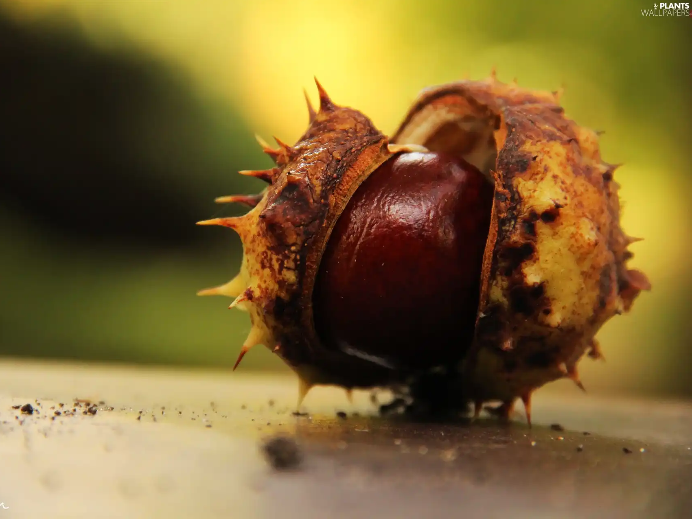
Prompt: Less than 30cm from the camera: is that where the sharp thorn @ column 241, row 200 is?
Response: Yes.

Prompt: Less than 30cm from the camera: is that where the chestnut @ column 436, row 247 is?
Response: Yes.

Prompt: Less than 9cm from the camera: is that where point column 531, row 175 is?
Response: No.

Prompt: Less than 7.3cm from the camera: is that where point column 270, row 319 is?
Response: No.

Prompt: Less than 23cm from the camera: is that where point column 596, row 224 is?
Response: Yes.

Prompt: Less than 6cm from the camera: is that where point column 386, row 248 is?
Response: No.

